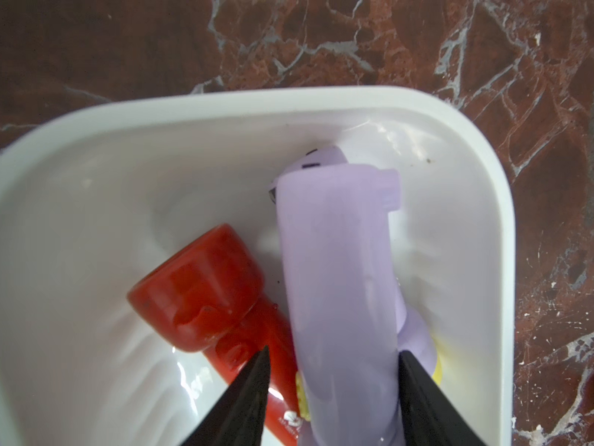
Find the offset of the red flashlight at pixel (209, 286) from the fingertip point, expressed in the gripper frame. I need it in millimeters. 47 millimetres left; 24 millimetres up; 13 millimetres forward
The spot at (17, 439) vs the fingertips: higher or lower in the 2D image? lower
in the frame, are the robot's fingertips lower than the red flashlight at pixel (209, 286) yes
